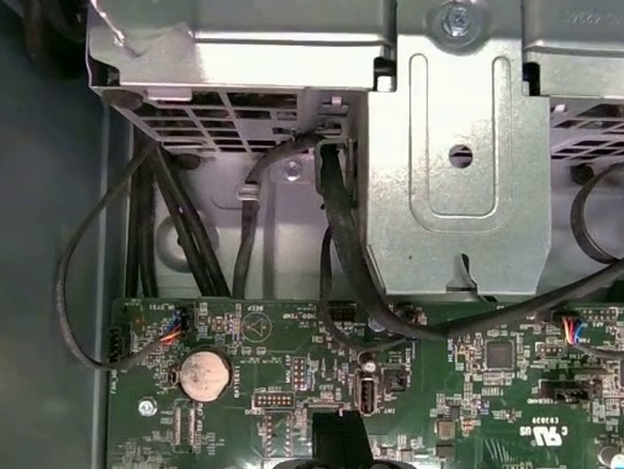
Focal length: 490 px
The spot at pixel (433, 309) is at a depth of 21 cm.
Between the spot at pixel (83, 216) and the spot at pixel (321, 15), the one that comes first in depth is the spot at pixel (321, 15).
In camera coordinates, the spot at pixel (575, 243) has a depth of 22 cm.
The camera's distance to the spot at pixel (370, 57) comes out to 13 cm.
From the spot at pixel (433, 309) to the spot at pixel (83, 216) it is 14 cm.
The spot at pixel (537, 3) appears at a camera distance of 13 cm.
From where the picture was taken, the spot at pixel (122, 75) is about 13 cm away.
